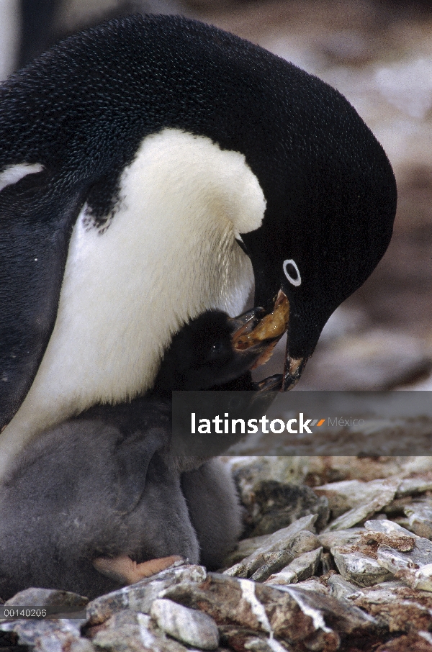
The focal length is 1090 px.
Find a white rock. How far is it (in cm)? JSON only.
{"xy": [186, 624], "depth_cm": 61.2}
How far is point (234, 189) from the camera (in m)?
0.747
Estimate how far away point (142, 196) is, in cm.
73.6
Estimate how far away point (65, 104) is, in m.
0.749
